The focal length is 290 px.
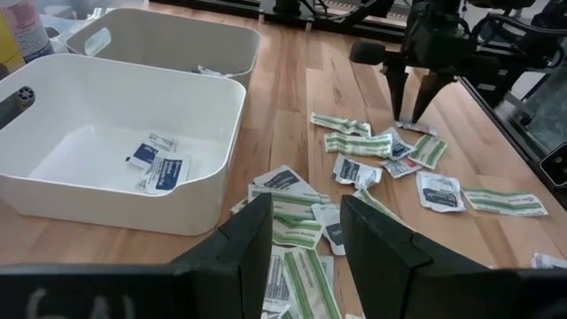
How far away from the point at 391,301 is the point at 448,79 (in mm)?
373

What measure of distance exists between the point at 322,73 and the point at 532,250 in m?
0.37

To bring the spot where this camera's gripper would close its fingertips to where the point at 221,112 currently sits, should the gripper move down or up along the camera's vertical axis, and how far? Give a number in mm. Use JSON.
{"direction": "up", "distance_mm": 71}

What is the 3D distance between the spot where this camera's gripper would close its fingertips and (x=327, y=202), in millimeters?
185

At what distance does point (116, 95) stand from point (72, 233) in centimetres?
14.1

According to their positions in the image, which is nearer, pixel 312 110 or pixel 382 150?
pixel 382 150

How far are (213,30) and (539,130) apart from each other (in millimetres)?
2588

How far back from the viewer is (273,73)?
47.8 centimetres

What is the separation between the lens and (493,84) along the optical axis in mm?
713

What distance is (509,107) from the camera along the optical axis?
2330 millimetres

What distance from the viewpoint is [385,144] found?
0.36 m

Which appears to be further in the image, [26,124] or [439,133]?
[439,133]

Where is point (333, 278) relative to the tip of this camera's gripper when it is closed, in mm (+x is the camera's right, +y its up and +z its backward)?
(30, -77, -126)

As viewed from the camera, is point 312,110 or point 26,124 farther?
point 312,110

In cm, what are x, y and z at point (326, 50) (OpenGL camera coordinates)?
(8.3, 22.4, -57.7)

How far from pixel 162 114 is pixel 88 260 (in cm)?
15.6

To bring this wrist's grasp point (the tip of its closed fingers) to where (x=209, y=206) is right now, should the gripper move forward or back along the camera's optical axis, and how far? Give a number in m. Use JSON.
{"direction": "forward", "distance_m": 0.112}

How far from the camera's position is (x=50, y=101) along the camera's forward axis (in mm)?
271

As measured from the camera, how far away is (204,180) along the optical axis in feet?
0.63

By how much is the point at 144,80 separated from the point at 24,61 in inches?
4.60

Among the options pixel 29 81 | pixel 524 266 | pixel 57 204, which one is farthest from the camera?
pixel 524 266

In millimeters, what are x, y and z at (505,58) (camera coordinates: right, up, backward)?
(522, 244, -672)

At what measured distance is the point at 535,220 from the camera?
0.32 m

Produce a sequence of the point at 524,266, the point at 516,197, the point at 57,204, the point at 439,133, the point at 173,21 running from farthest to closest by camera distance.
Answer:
the point at 439,133 > the point at 173,21 > the point at 516,197 > the point at 524,266 > the point at 57,204

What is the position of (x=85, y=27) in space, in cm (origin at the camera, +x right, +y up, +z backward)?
(-22.3, 15.1, -31.7)

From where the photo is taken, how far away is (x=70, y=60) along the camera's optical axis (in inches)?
10.65

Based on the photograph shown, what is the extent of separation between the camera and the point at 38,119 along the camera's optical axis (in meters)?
0.26
